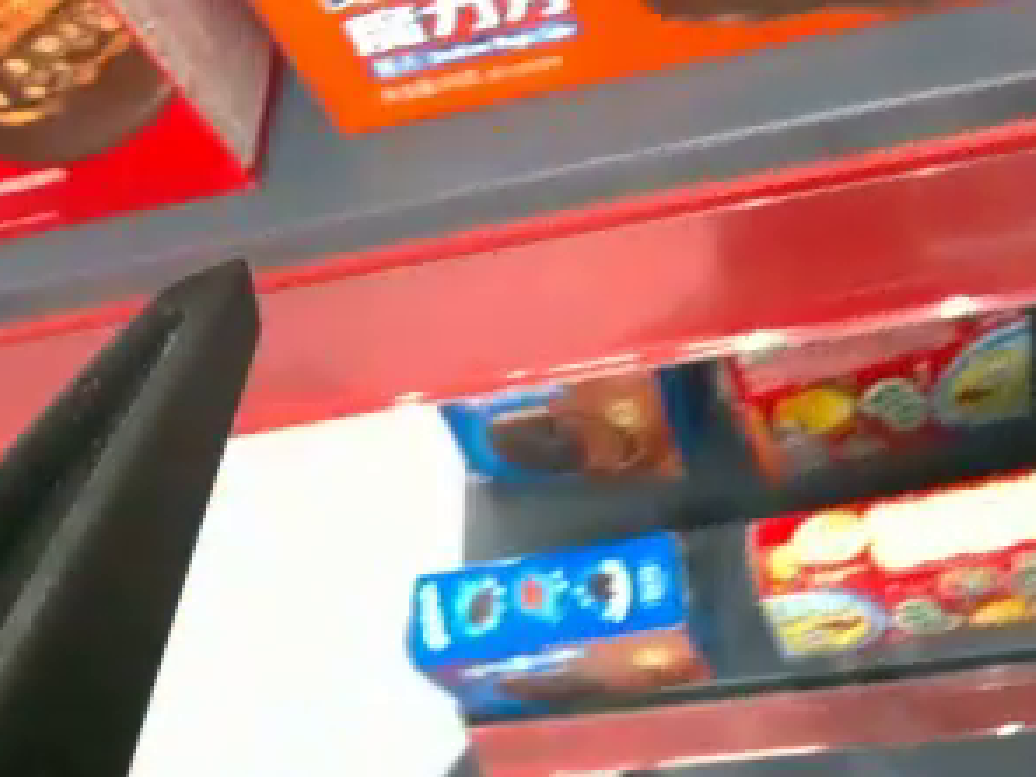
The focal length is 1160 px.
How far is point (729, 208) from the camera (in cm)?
22.7
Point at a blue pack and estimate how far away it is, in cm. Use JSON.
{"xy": [547, 628], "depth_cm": 52.9}
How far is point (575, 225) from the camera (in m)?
0.231
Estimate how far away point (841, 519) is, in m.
0.521
